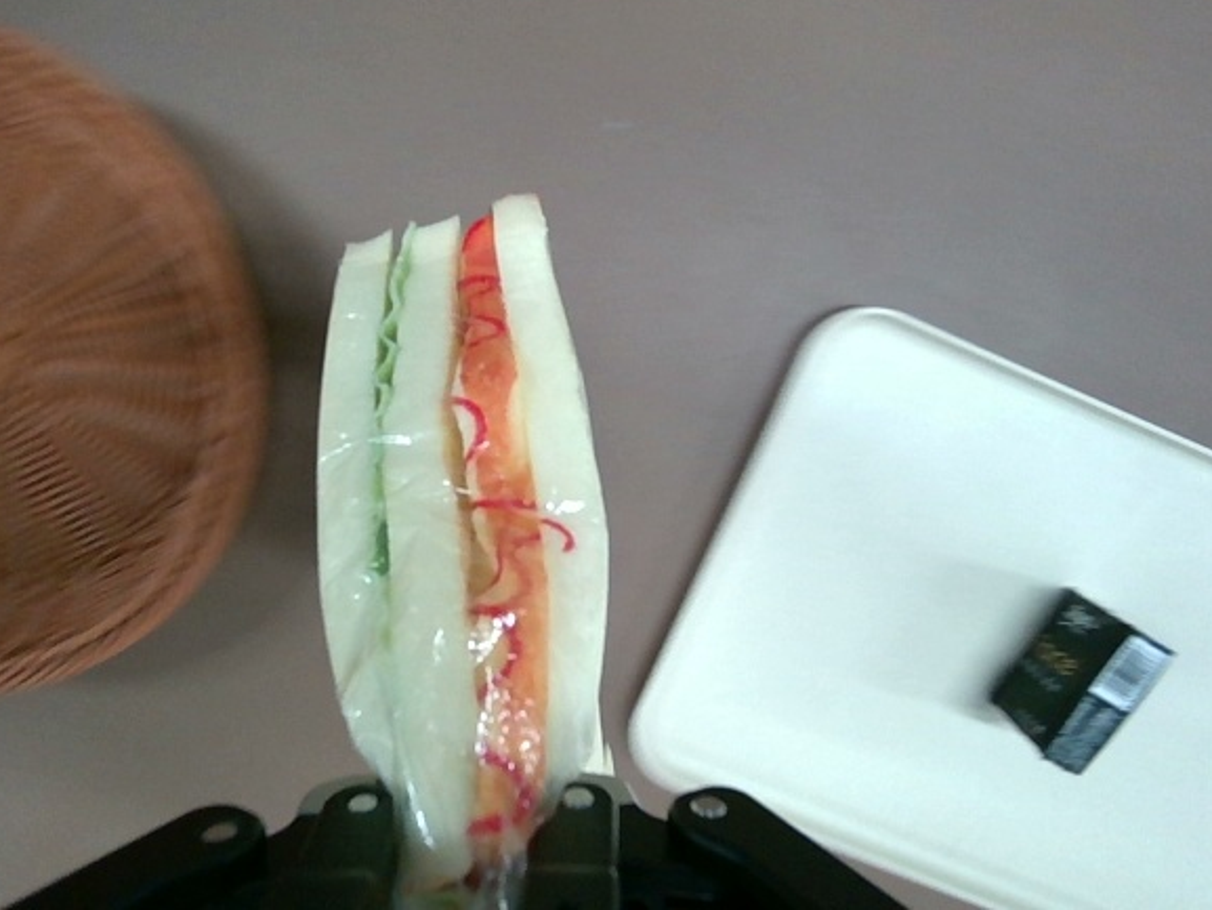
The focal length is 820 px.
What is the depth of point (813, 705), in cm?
41.9
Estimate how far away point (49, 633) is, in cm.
36.9
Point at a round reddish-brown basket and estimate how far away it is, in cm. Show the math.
Location: (85, 343)
Endpoints: (86, 76), (86, 669)
Span in the image = 669 − 76 = 593 px
Actual span ≈ 25.2 cm
Depth = focal length × actual span / span in the image = 820 × 25.2 / 593 = 34.8 cm
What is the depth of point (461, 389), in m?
0.153
